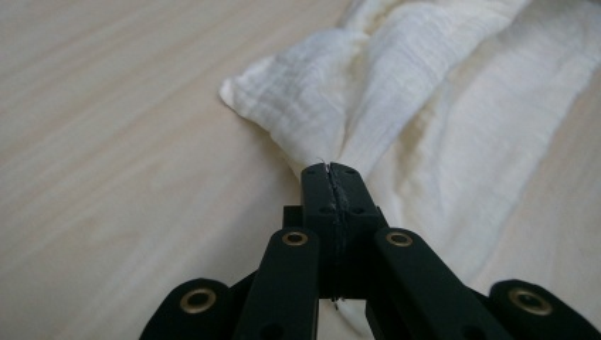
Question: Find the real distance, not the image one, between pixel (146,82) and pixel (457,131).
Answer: ~7.3 inches.

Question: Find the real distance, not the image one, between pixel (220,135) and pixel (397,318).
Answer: ~5.3 inches.

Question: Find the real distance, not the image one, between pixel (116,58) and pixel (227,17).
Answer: ~3.0 inches.

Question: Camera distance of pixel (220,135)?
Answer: ~6.7 inches.

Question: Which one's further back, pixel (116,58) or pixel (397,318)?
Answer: Pixel (116,58).

